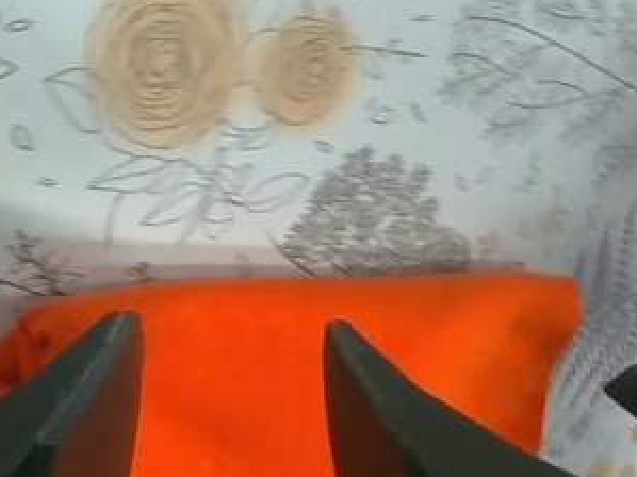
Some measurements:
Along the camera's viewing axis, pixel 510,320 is 27.2 cm out.
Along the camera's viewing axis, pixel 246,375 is 20.0 cm out.
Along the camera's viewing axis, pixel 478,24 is 24.6 cm out.
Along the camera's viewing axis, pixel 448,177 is 26.2 cm out.
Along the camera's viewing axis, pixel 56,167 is 16.4 cm out.
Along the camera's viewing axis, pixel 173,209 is 18.9 cm out.
